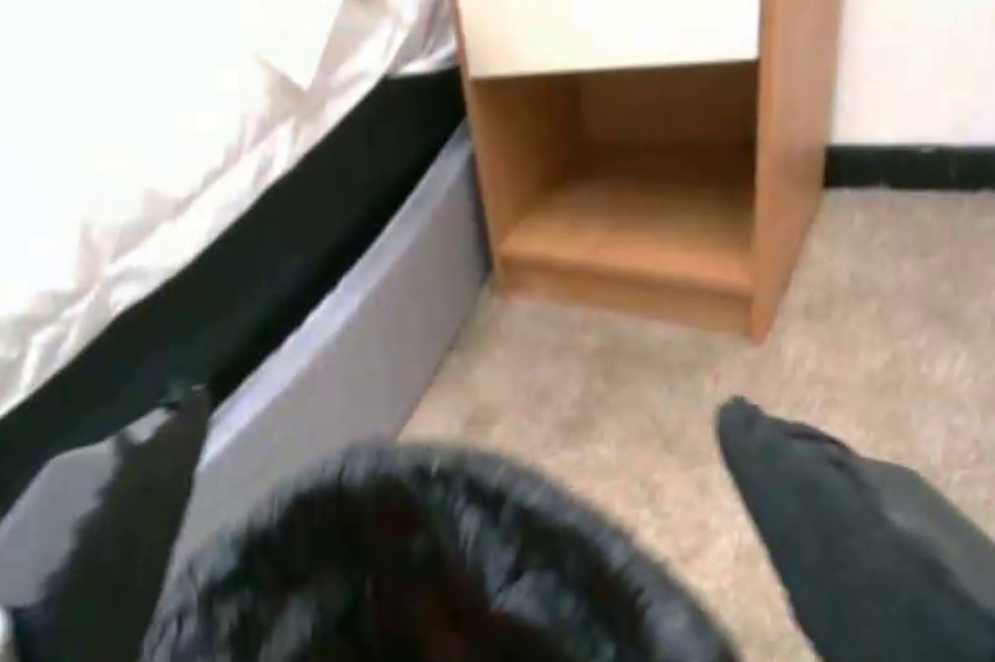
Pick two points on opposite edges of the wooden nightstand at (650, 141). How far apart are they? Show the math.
Physical span ≈ 47.5 cm
Endpoints: (475, 141), (825, 141)
Span in the image = 825 − 475 = 350 px
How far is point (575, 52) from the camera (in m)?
0.771
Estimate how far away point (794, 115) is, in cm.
76.4
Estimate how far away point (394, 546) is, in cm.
33.5
